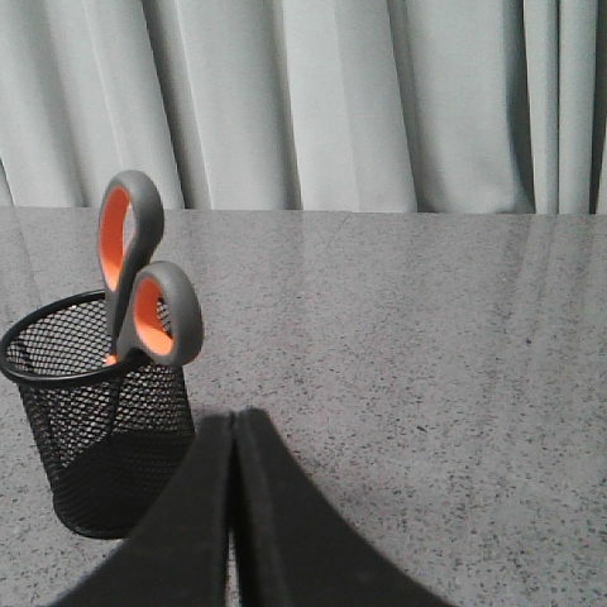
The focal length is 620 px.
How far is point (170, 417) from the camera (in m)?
0.297
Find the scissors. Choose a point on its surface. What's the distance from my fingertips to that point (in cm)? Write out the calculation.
Where the fingertips would meet: at (241, 458), depth ≈ 11.7 cm
Scissors: at (141, 285), depth ≈ 24.0 cm
Forward = object depth − fingertip depth = 24.0 − 11.7 = 12.3 cm
Right of the fingertips ≈ -3.8 cm
Down from the fingertips ≈ -3.4 cm
Total distance = √(forward² + right² + down²) = √(12.3² + (-3.8)² + (-3.4)²) = 13.3 cm
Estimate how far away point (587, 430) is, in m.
0.334
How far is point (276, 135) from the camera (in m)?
0.726
